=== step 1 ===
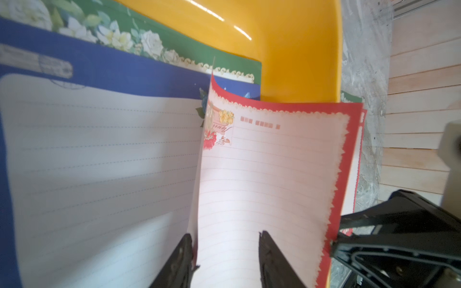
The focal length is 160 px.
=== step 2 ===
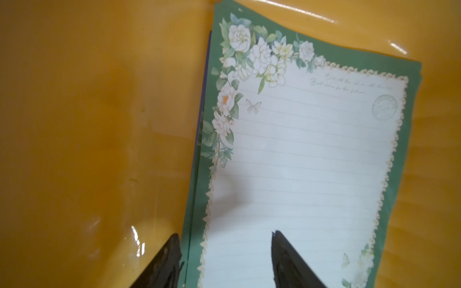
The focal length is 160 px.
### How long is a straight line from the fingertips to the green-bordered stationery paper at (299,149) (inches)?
roughly 3.0 in

